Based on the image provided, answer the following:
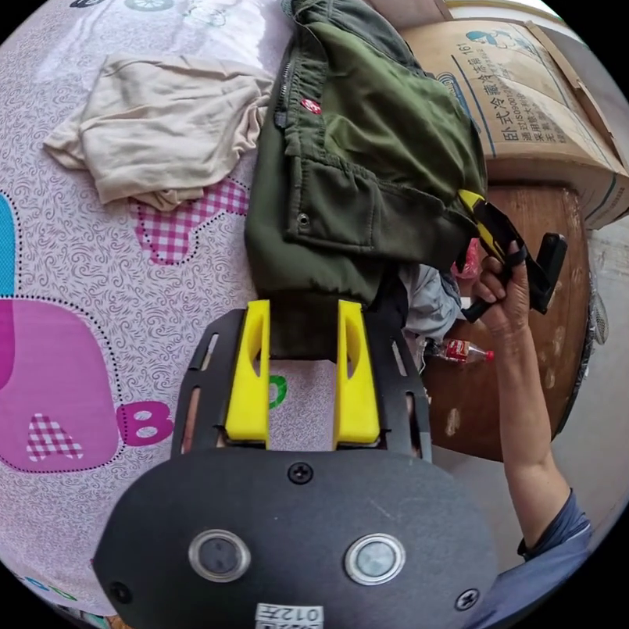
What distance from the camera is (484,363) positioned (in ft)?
2.410

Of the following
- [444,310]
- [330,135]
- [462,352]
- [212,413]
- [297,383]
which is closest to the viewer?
[212,413]

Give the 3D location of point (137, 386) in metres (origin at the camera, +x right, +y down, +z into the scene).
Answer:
(-0.138, 0.058, 0.133)

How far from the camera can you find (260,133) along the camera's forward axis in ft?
0.520

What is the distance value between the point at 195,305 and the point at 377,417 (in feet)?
0.524

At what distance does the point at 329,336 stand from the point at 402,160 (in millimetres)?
221

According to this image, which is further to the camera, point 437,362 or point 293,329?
point 437,362

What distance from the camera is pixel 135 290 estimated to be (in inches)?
4.99

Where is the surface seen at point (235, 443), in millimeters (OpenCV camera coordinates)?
(-25, 43, 62)

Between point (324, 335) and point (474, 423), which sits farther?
point (474, 423)

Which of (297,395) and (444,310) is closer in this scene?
(297,395)

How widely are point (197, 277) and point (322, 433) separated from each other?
315 millimetres

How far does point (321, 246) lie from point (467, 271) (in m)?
0.775

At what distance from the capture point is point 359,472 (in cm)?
4.9

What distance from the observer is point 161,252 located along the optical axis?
0.138 m

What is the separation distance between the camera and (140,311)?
131 millimetres

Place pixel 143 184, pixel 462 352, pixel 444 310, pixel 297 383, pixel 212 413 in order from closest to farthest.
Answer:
pixel 212 413 → pixel 143 184 → pixel 297 383 → pixel 444 310 → pixel 462 352

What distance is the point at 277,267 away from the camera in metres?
0.182

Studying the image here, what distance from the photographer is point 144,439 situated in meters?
0.136

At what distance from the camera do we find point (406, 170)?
21.9 centimetres

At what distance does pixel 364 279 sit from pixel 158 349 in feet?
0.707

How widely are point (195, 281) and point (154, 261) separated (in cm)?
3.8

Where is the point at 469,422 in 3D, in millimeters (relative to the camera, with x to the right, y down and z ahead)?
(702, 481, 786)
